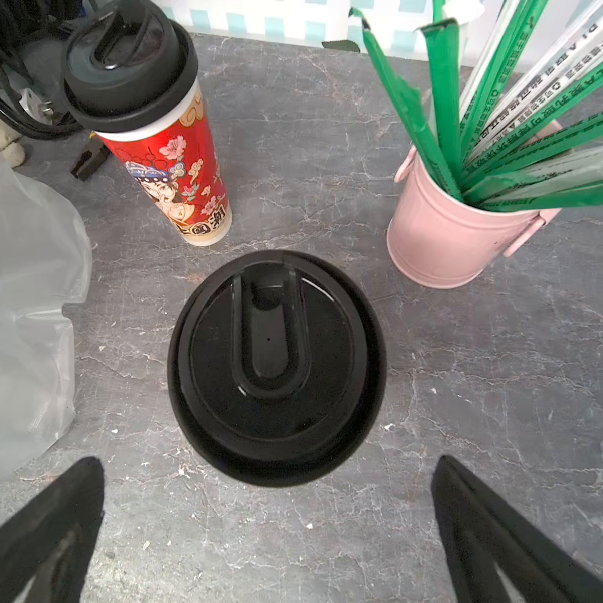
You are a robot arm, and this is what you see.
1. Tell me which way, left or right, the TCP should go for the pink straw pot at [444, 237].
right
2. In gripper coordinates, how is the cartoon cup at [132, 93] offset from the fingertips?
left by 8.0cm; up by 9.7cm; forward by 16.0cm
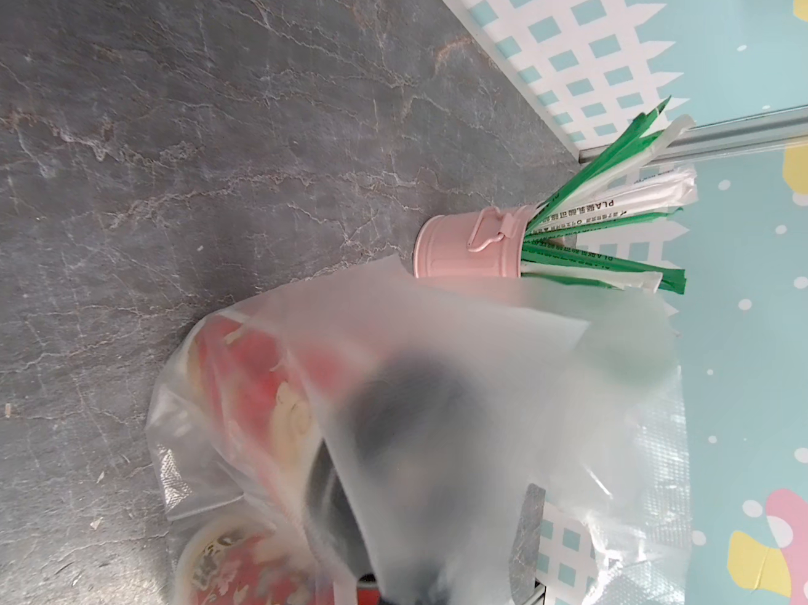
3. Tell me which way, left or right, the TCP should go for the pink straw pot at [467, 245].
right
